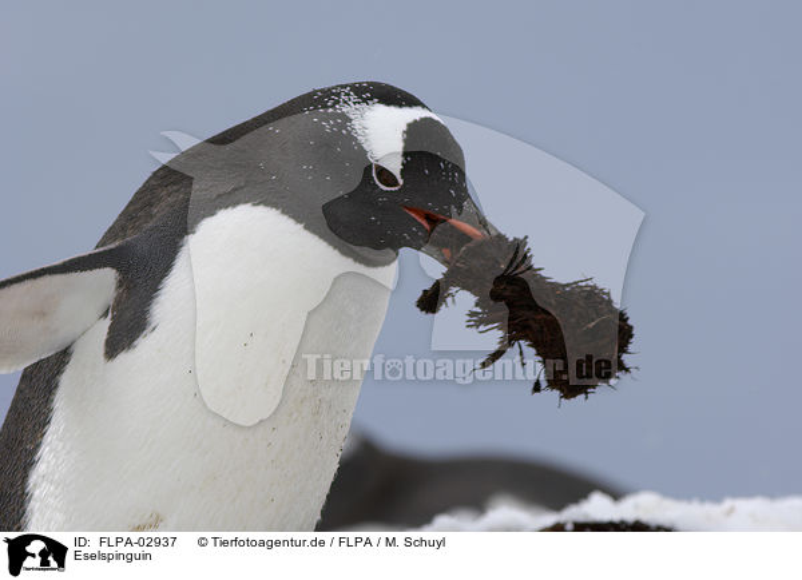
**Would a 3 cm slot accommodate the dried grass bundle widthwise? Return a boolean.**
False

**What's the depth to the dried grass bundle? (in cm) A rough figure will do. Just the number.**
77

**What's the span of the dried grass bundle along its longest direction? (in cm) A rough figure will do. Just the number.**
13

